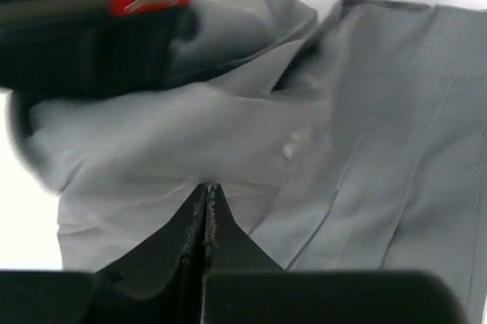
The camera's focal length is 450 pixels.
Prompt: Give the along-axis distance from the fingertip plane to the cloth located at (x=343, y=131).
[1] 5.0 in [2] 1.5 in [3] 2.2 in [4] 3.3 in
Response: 1

Prompt: Relative to the hand, does the cloth located at (x=343, y=131) fall on the left or right?
[1] left [2] right
Response: 2

